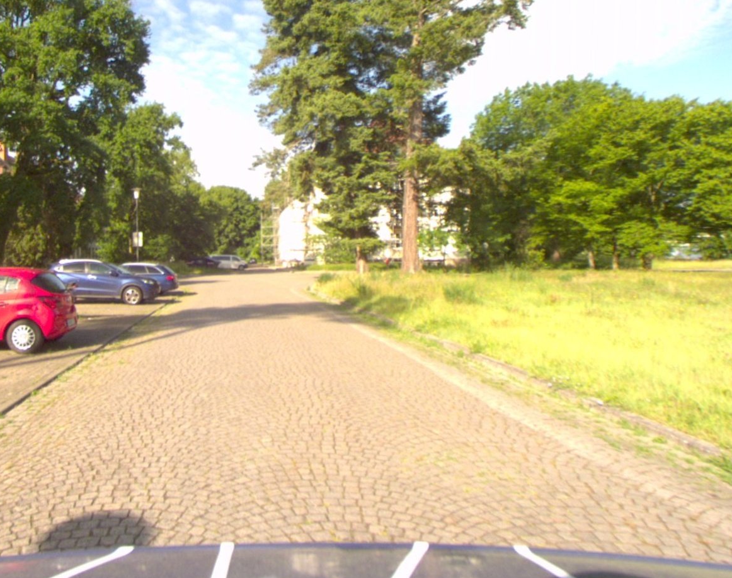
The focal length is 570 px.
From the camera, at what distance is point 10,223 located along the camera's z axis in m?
32.2

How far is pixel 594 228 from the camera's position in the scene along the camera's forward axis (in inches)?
1473

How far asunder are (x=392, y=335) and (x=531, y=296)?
698cm

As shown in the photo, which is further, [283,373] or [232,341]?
[232,341]

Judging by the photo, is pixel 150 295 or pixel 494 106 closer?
pixel 150 295

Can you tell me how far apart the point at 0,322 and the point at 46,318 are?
75cm

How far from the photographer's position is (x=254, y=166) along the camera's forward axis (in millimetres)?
35779

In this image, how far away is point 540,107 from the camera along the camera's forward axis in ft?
174

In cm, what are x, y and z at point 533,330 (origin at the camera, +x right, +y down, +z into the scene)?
(279, 72, 1145)

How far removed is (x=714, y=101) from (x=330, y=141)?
21293 millimetres

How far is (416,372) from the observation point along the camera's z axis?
8700 millimetres

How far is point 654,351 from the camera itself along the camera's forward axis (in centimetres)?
1006

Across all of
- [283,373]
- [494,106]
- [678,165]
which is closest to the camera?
[283,373]

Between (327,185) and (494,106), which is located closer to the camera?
(327,185)

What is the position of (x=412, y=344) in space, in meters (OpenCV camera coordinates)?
(0.73, 1.09, 11.94)

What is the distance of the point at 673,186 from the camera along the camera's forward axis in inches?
1504

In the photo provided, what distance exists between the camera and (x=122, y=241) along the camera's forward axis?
7259cm

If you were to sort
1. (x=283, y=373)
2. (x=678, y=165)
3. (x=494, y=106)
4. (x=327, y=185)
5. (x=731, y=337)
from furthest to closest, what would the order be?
(x=494, y=106)
(x=678, y=165)
(x=327, y=185)
(x=731, y=337)
(x=283, y=373)

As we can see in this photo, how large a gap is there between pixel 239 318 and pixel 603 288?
14081 millimetres

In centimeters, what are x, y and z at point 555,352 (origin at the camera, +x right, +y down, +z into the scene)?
(264, 92, 959)

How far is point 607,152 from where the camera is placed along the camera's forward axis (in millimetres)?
38039

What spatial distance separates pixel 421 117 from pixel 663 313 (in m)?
19.1

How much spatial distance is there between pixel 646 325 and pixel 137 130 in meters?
33.8
